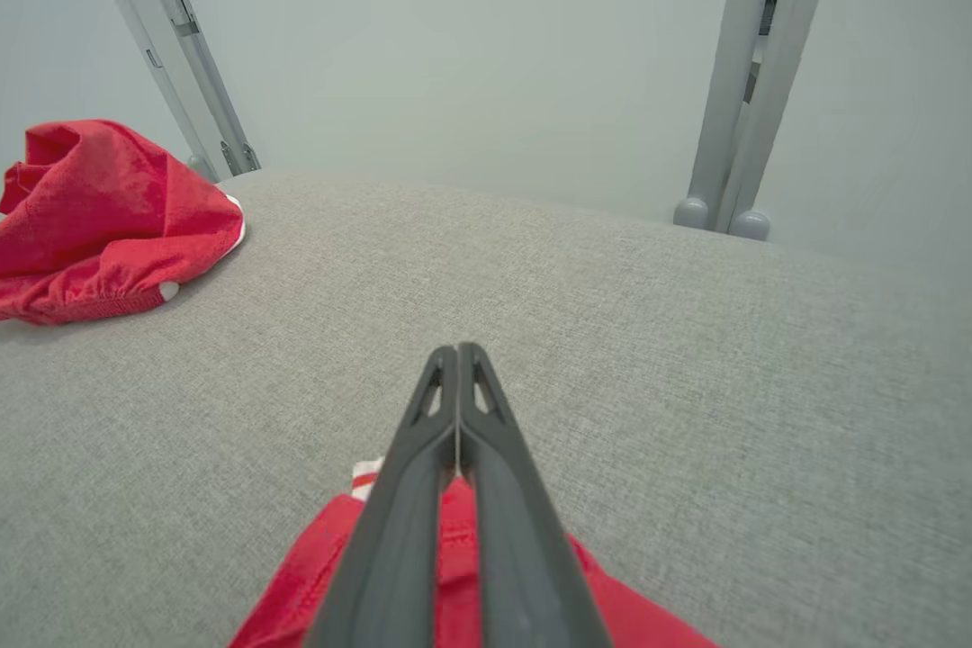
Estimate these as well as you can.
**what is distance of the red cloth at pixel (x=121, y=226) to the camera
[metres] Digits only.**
0.31

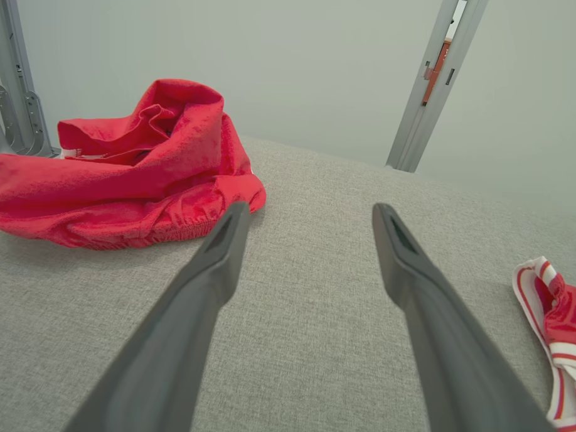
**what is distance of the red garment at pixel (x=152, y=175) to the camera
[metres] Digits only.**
0.23

